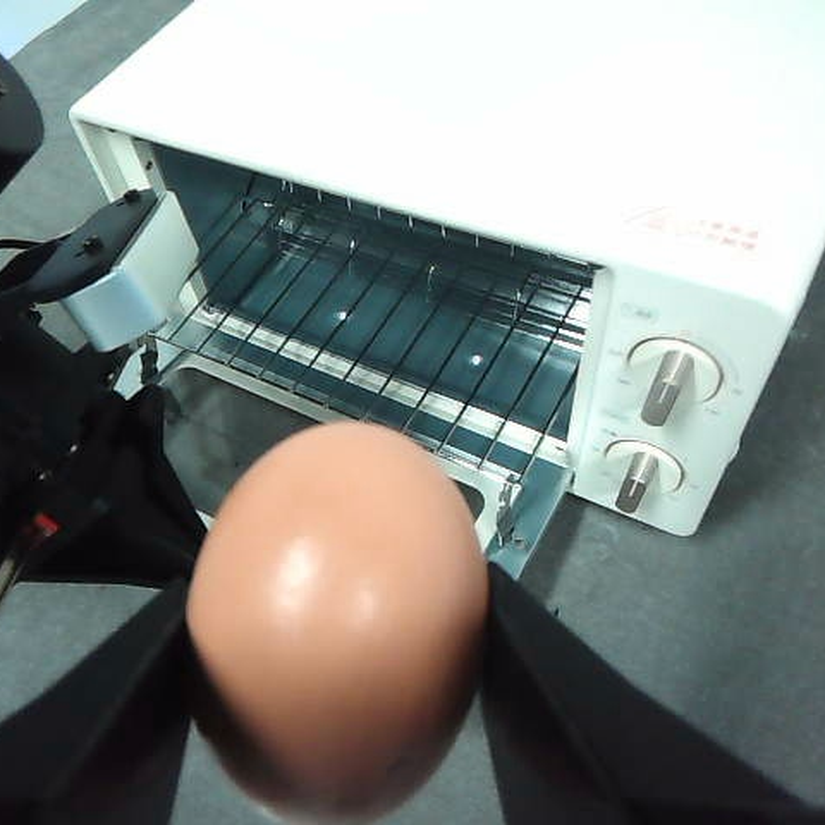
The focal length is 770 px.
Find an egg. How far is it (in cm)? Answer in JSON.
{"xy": [339, 592], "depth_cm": 9.1}
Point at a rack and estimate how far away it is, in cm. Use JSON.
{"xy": [411, 325], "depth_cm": 52.9}
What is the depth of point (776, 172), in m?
0.309
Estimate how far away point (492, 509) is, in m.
0.422
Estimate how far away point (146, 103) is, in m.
0.402
